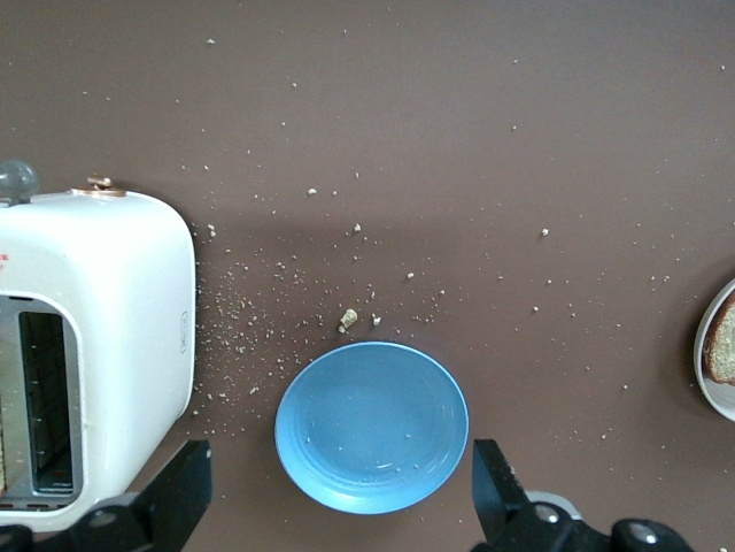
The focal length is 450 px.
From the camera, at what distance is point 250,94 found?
15.38 inches

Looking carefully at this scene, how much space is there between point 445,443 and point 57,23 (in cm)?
52.2

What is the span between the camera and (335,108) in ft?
1.308

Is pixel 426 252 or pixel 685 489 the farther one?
pixel 685 489

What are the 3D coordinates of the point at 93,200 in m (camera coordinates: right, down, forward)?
(-0.201, -0.058, 0.320)

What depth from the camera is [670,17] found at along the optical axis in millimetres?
401

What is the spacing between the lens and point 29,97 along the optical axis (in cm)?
37.8

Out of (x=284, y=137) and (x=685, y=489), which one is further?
(x=685, y=489)

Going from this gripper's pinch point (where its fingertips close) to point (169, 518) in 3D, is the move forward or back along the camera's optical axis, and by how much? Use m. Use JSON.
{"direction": "back", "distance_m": 0.045}

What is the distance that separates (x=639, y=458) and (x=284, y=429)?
40.7 centimetres

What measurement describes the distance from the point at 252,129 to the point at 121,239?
0.163 meters

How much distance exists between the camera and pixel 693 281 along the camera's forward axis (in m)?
0.463

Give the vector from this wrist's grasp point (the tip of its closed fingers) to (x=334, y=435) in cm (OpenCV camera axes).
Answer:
(-2.8, 10.1, 30.7)

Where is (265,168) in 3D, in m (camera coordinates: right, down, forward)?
(-0.096, -0.102, 0.406)

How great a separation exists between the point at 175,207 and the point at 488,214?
0.295 metres

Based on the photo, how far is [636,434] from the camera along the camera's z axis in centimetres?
50.3

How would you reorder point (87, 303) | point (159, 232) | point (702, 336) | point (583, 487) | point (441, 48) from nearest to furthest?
point (87, 303), point (159, 232), point (441, 48), point (702, 336), point (583, 487)

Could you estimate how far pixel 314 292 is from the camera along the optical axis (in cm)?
43.7

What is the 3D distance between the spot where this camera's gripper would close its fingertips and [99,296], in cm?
19.2

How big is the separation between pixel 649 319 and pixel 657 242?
0.083 meters

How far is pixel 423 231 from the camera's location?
43.1cm

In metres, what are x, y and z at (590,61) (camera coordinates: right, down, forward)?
(0.201, -0.201, 0.405)

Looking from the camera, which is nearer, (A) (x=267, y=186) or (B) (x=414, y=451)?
(A) (x=267, y=186)

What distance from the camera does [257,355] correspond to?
44.9 cm

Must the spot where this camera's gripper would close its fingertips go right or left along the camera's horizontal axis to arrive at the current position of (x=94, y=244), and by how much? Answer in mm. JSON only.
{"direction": "left", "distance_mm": 157}

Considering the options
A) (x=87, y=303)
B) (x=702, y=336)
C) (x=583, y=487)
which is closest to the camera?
(x=87, y=303)

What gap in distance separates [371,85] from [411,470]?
15.49 inches
